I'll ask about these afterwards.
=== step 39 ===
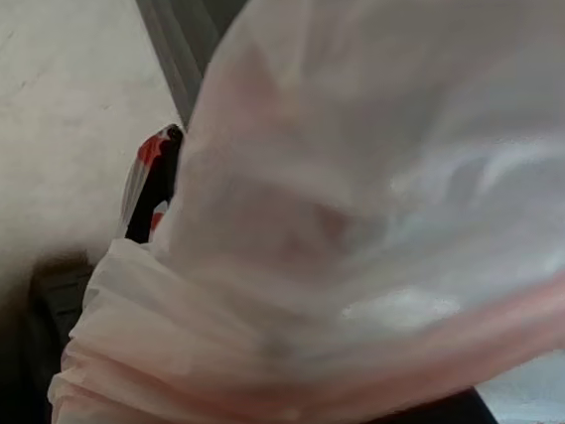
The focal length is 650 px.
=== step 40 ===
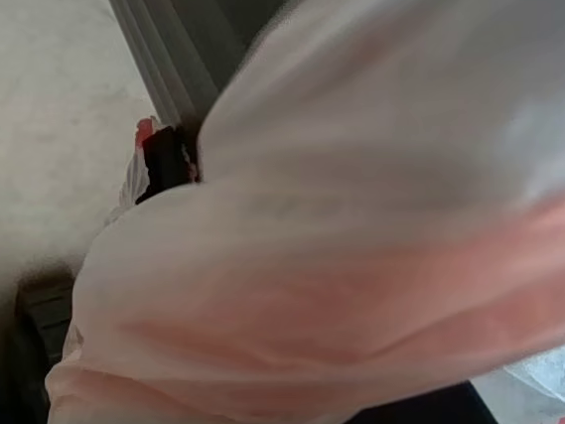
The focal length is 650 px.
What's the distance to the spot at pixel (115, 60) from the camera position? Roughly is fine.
38 centimeters
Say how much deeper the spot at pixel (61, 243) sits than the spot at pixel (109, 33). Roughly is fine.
11 centimeters
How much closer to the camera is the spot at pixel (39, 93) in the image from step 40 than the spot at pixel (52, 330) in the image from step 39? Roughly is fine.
7 centimeters
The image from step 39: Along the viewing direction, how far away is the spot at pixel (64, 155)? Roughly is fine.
40 centimeters
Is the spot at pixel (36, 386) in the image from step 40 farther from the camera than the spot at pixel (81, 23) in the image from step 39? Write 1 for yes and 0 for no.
1
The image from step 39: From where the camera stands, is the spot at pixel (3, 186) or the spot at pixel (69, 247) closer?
the spot at pixel (3, 186)
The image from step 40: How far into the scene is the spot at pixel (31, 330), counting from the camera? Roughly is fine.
43 centimeters
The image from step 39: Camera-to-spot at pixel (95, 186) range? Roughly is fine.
44 centimeters
